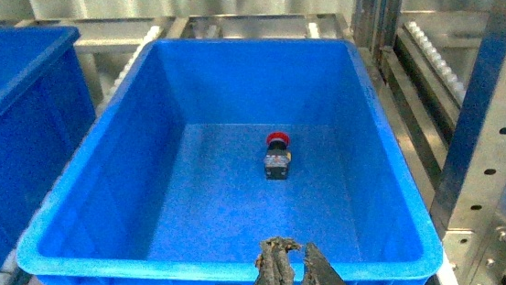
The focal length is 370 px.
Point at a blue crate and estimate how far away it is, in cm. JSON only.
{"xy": [145, 236], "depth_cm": 50.0}
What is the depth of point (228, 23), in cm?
110.1
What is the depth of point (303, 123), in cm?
69.5
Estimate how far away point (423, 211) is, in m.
0.308
